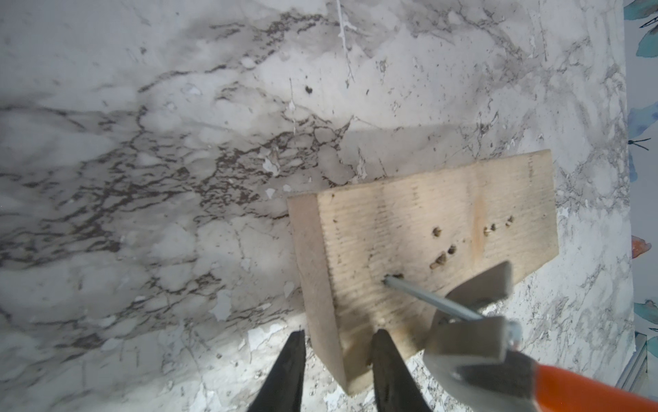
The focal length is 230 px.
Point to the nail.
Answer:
(427, 298)

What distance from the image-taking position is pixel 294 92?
120 millimetres

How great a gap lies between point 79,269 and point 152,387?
52mm

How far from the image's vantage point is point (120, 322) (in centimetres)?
8.9

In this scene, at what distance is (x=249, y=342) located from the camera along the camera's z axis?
111 millimetres

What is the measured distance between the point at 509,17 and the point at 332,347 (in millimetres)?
299

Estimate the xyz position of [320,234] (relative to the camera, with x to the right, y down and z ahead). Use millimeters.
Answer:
(-4, 9, 86)

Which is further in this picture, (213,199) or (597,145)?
(597,145)

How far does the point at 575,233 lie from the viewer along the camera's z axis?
292mm

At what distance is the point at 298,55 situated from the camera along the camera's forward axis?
0.396 ft

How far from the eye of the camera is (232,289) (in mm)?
108

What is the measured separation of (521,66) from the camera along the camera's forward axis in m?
0.23

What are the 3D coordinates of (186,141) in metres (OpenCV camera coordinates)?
(-0.062, -0.027, 0.099)

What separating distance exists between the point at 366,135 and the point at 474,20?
0.15m

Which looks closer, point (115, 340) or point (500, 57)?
point (115, 340)

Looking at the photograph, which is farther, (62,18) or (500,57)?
(500,57)

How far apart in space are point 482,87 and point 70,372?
0.956 ft

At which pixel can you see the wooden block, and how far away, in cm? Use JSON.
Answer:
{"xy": [445, 214], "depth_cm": 11.3}

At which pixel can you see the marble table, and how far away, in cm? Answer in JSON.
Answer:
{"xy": [142, 179], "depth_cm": 9.2}

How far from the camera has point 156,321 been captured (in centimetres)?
9.4
